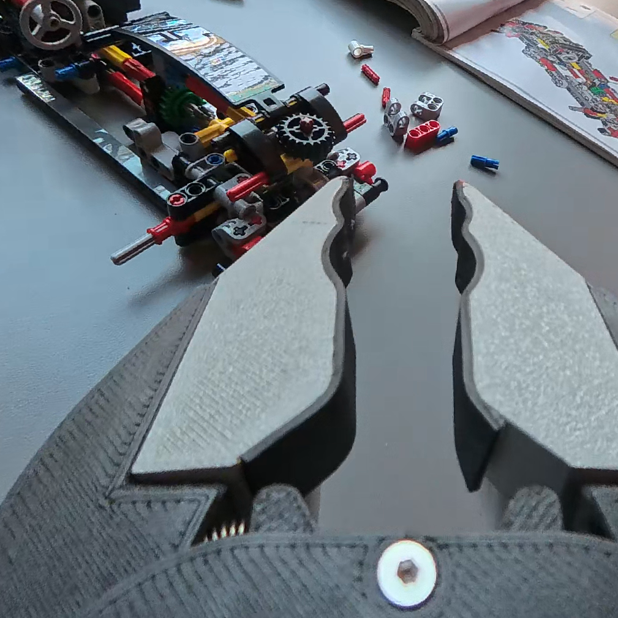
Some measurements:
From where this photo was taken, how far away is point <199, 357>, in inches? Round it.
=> 3 in.
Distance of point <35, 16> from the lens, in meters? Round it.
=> 0.21 m.
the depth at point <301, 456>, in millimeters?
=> 73 mm.
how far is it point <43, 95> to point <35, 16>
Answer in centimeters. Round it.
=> 4 cm.
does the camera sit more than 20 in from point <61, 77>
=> No.
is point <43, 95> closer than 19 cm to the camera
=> No.
